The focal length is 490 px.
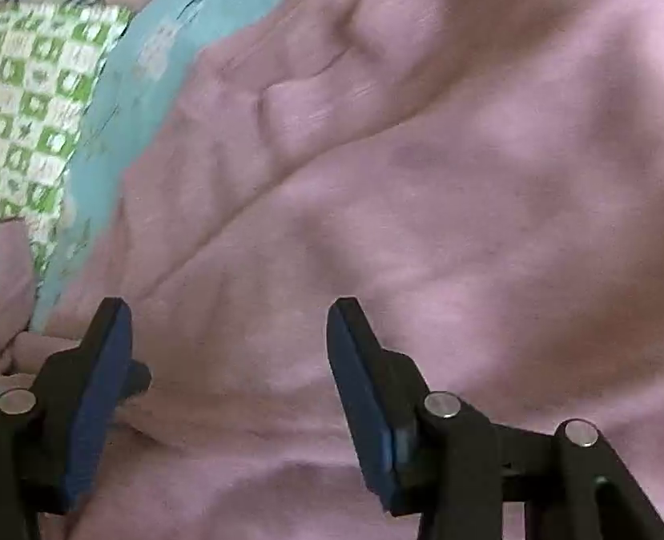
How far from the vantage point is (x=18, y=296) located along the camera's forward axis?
0.487m

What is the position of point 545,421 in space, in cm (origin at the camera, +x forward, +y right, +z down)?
(13.8, 6.7, 4.8)

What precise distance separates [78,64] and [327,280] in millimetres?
462

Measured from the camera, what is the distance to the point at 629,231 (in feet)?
0.454

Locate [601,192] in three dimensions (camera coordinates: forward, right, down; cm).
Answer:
(14.7, 9.2, -2.1)

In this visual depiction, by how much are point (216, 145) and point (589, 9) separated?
235 mm

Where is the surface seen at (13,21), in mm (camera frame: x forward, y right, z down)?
(477, -401, -312)

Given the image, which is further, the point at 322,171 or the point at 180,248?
the point at 180,248

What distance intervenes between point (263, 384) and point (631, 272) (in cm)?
14.6

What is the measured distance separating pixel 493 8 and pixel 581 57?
0.048 meters

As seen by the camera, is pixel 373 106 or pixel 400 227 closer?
pixel 400 227

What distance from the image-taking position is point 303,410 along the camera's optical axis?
0.192m

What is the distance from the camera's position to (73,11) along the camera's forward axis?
1.565ft

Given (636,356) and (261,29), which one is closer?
(636,356)

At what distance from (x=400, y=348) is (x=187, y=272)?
163 mm

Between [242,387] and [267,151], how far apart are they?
5.15 inches

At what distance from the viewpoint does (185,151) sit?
0.330m

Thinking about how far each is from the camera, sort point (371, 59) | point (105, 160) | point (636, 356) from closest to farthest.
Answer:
point (636, 356) → point (371, 59) → point (105, 160)

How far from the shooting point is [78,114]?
0.498 m

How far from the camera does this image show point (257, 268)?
24.7cm

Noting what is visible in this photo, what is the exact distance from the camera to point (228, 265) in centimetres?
26.7

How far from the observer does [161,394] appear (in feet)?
0.824

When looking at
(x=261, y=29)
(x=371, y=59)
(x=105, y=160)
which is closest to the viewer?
(x=371, y=59)
